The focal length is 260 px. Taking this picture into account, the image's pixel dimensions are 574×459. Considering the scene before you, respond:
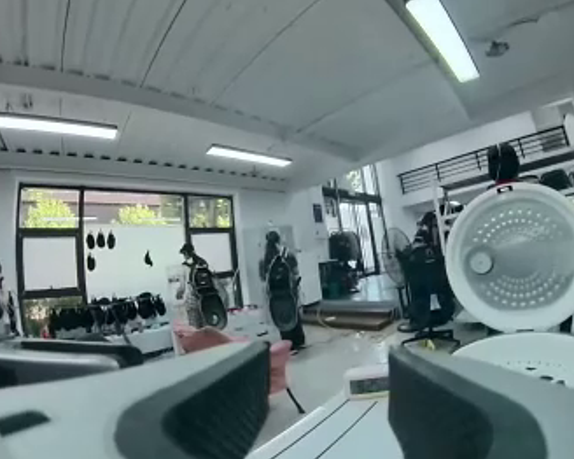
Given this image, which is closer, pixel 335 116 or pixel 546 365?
pixel 546 365

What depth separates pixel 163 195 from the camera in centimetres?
429.2

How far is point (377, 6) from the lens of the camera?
4.779 ft

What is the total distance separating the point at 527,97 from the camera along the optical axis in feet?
7.536

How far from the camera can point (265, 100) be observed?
2.672 metres

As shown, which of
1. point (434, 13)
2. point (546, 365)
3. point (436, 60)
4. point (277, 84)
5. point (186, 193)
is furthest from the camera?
point (186, 193)

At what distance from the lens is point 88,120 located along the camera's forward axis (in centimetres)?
246.1

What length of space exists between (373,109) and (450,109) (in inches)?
44.56

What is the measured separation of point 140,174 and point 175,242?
4.006ft

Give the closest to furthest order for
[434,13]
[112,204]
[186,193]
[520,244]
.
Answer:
[520,244], [434,13], [112,204], [186,193]

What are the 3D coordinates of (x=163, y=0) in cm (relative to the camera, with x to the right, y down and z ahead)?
(-85.3, -145.8, 133.6)

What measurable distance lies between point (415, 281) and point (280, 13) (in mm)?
2627

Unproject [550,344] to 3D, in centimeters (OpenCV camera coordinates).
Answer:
(40.3, 18.8, 27.6)

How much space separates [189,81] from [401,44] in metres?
1.918

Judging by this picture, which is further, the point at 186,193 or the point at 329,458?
the point at 186,193

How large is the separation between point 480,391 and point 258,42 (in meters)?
2.357

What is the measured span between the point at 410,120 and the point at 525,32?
184.3 centimetres

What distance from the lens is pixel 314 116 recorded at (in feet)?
10.082

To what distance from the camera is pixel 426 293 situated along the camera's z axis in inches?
93.66

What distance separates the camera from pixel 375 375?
0.639 m

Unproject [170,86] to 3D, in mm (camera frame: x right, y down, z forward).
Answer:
(-1118, -1314, 2238)

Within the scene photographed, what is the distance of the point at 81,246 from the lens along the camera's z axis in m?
3.434

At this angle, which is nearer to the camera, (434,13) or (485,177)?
(434,13)
